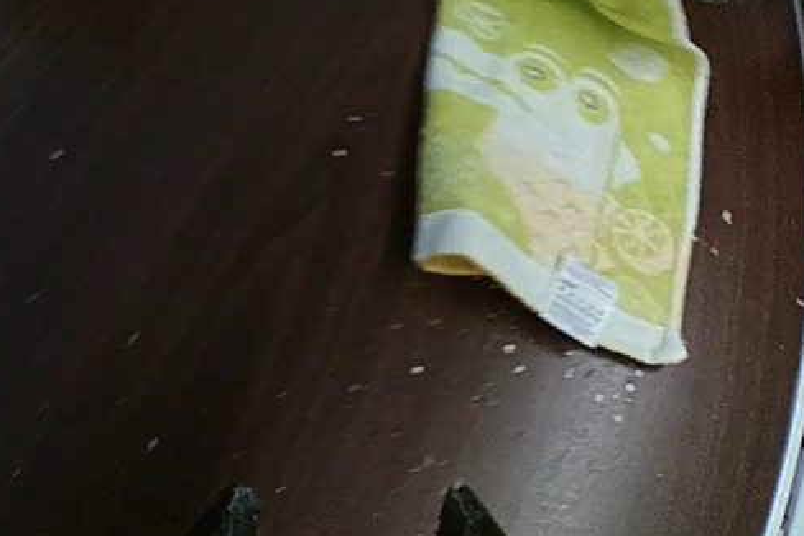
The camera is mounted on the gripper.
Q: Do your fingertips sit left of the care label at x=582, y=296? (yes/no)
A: Yes
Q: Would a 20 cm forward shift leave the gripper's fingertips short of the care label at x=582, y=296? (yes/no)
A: No
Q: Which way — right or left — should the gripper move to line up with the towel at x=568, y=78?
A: Right
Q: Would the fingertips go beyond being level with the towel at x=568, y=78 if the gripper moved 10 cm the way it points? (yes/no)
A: No
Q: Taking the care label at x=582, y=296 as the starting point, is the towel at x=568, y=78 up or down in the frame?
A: Up
